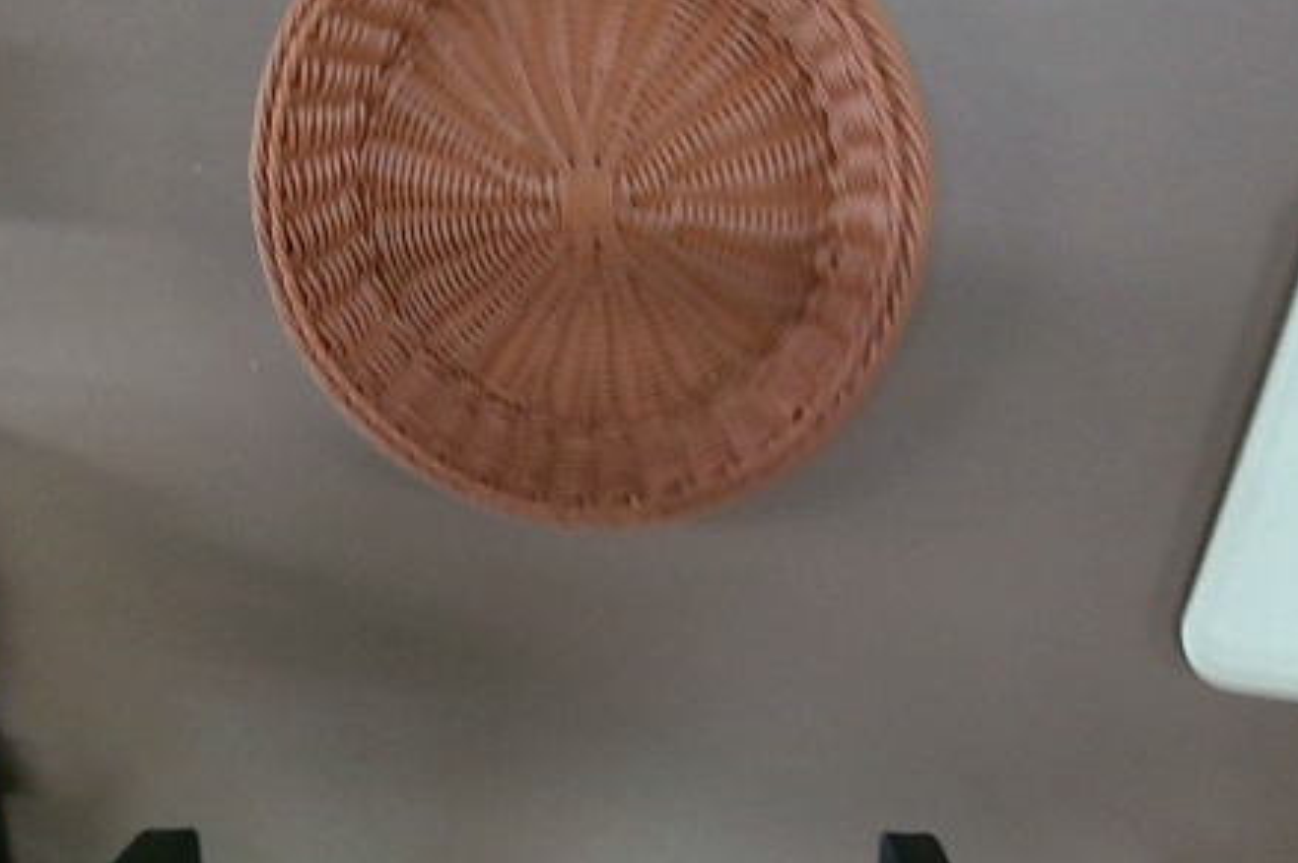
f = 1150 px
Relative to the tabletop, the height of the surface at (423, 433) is 4 centimetres.
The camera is 55 centimetres above the tabletop.
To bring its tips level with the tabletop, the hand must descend 42 centimetres.
